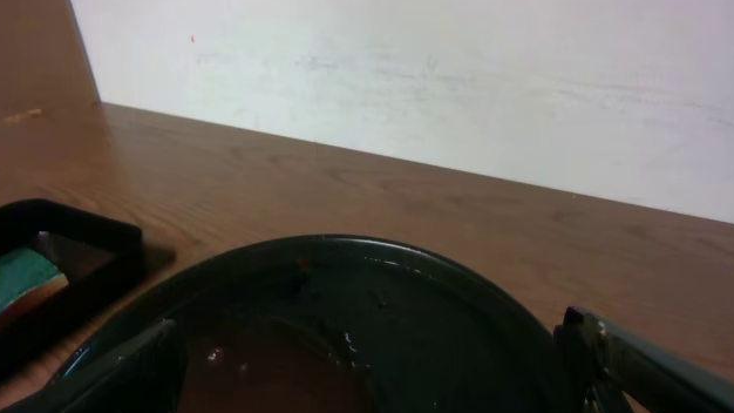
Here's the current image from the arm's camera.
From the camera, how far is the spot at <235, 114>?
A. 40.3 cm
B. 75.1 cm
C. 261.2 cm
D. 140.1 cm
B
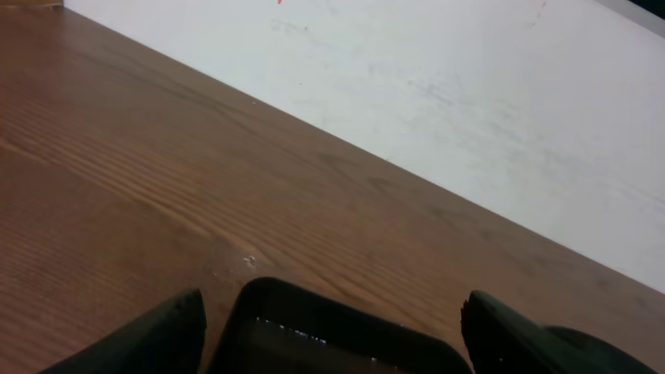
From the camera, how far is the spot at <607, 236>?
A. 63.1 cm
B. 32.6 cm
A
